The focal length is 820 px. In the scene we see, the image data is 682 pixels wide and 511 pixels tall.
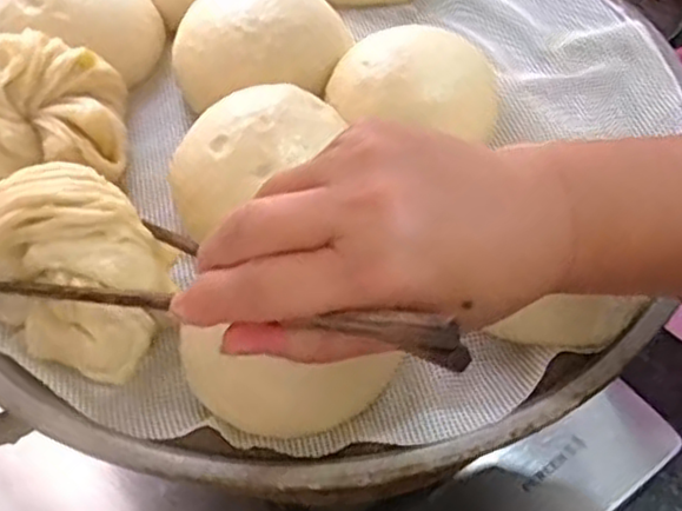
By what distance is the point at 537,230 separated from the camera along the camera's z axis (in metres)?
0.250

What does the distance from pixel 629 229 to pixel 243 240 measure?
0.404 ft

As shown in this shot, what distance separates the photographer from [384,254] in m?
0.223

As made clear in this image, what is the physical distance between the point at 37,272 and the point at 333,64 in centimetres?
18.2

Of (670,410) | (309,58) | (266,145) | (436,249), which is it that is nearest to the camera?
(436,249)

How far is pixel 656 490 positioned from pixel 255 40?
0.406 m

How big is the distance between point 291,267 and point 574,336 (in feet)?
0.525

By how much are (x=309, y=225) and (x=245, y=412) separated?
128mm

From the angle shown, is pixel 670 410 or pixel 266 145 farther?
pixel 670 410

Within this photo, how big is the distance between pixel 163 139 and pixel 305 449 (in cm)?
19.3

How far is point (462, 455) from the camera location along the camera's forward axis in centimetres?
31.8

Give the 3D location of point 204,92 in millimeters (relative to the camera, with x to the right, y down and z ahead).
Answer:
(-69, -84, 425)

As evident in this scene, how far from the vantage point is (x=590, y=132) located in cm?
43.0

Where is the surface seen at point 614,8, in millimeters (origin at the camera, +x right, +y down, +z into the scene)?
(167, -151, 489)

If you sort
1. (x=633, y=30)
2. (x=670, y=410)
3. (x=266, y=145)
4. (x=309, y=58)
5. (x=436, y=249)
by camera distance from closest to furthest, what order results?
1. (x=436, y=249)
2. (x=266, y=145)
3. (x=309, y=58)
4. (x=633, y=30)
5. (x=670, y=410)

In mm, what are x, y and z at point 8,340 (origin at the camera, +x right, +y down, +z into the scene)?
(-140, 36, 358)

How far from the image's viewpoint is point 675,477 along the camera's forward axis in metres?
0.567

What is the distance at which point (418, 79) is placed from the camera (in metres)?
0.394

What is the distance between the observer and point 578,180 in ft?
0.845

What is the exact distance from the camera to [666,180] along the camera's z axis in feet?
0.843

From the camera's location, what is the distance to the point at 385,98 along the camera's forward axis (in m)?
0.391
